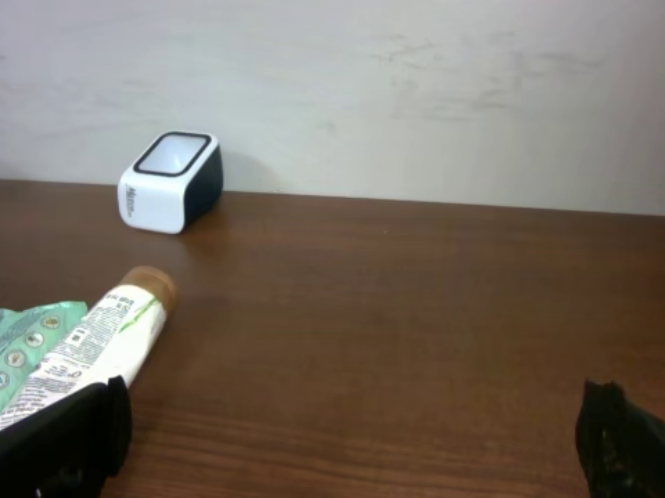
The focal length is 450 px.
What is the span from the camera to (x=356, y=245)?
0.511m

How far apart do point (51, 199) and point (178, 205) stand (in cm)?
23.5

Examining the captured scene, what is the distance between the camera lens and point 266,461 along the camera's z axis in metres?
0.274

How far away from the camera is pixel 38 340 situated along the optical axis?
0.308 meters

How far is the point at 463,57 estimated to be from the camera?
0.525 m

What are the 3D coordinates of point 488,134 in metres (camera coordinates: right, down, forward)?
(0.198, -0.145, 0.564)

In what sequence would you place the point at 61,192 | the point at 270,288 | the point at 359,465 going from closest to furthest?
the point at 359,465 < the point at 270,288 < the point at 61,192

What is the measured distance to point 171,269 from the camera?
46.6 cm

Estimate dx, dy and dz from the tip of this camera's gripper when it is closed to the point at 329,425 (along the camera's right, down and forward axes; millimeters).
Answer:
(-4, 82, 202)

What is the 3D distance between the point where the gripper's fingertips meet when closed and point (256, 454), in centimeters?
21.1

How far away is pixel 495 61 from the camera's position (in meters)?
0.522

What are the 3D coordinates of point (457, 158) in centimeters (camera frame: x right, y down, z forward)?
(16.4, -11.9, 58.4)

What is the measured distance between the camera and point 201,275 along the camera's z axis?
45.5 cm

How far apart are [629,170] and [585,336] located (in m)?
0.304

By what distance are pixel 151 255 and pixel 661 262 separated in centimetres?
55.6

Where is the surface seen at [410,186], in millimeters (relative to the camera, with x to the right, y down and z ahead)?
(107, -86, 611)

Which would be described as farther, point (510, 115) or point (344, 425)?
point (510, 115)

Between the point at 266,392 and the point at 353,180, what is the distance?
0.364 metres

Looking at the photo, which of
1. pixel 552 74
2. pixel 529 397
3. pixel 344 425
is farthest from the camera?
pixel 552 74

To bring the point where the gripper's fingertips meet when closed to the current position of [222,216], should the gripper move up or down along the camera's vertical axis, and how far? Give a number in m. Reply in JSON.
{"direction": "up", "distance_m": 0.076}

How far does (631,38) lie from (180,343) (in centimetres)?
56.8

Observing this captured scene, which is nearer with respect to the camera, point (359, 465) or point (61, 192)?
point (359, 465)

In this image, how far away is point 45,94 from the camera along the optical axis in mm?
617

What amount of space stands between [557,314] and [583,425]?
34.8 cm

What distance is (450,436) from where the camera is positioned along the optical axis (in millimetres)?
289

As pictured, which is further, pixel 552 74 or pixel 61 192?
pixel 61 192

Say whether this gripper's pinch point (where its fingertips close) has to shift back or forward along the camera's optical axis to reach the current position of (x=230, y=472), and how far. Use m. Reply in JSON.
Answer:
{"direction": "forward", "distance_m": 0.173}
